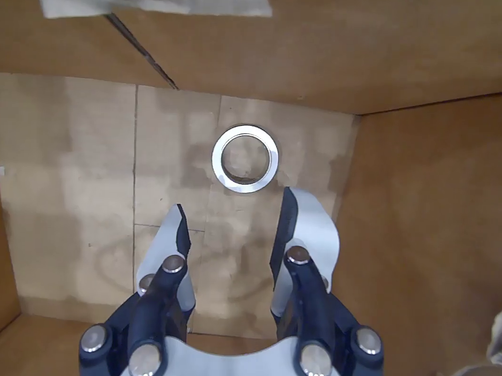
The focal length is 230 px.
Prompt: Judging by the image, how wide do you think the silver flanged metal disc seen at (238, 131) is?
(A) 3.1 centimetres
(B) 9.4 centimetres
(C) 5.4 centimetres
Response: C

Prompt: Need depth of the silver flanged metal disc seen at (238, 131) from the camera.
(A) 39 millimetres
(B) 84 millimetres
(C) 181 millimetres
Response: C

